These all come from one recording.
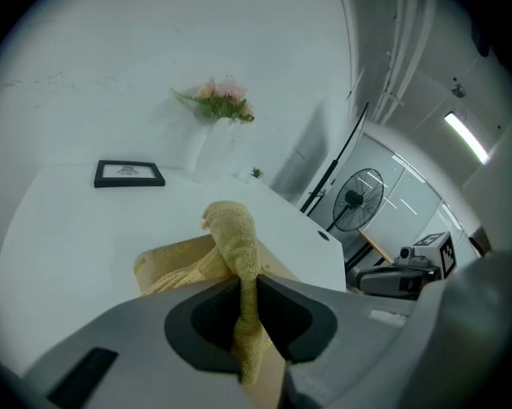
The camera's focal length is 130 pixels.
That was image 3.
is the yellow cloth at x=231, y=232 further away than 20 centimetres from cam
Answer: nope
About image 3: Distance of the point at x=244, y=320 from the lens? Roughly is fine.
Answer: ~9 centimetres
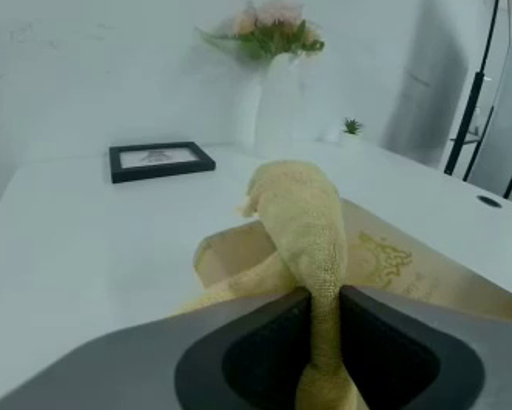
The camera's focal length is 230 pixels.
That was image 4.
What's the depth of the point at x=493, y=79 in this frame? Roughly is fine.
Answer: ~121 centimetres
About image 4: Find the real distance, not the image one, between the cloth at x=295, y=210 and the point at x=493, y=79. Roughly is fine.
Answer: ~265 centimetres
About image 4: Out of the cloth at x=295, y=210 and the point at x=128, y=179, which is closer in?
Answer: the cloth at x=295, y=210
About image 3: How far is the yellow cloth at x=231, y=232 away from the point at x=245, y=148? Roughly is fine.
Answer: ~55 centimetres
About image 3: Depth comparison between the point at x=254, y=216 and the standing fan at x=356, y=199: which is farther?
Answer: the standing fan at x=356, y=199
